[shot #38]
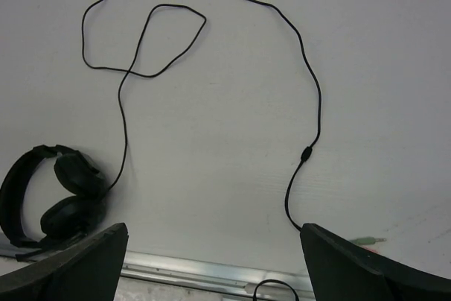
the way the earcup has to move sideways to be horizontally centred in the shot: right.
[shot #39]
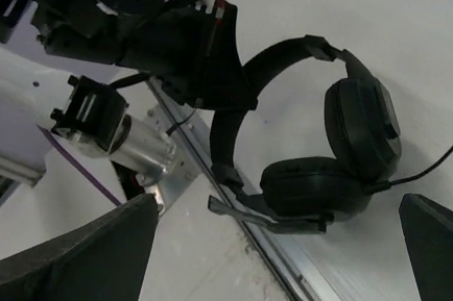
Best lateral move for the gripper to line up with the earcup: right.
